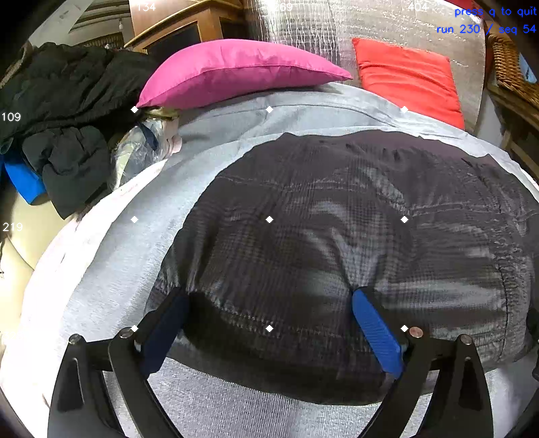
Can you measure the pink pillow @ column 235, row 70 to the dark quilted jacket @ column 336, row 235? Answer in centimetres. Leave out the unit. 34.9
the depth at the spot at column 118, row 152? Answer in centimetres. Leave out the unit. 35.4
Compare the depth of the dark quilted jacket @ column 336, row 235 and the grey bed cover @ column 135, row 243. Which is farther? grey bed cover
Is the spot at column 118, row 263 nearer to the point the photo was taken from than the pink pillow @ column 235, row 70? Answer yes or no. Yes
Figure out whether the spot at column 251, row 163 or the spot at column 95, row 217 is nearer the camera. spot at column 251, row 163
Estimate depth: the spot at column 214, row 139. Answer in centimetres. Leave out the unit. 40.7
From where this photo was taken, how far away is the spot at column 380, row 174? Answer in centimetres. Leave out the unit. 15.6
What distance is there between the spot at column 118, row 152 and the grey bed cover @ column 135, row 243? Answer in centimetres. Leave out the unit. 28.9
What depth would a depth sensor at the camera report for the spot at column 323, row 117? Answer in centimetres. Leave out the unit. 36.4
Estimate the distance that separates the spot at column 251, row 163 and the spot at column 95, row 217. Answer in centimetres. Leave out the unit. 33.6
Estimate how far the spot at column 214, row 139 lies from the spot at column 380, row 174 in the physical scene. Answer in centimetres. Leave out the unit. 36.2
